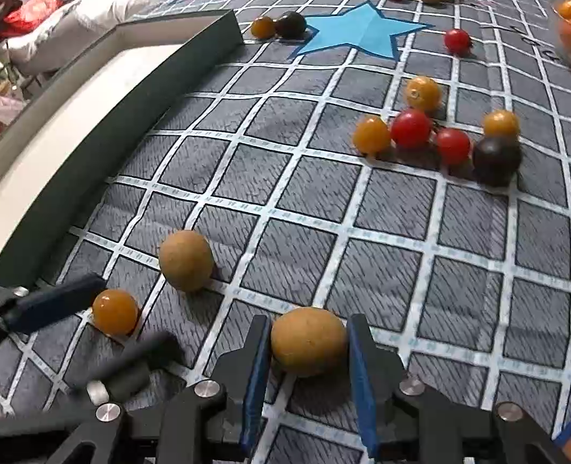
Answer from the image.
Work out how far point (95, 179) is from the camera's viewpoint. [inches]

7.9

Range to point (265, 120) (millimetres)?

196

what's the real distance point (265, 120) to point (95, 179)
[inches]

4.8

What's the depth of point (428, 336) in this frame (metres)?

0.118

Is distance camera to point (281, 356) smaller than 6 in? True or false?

True.

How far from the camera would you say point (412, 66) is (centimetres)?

20.6

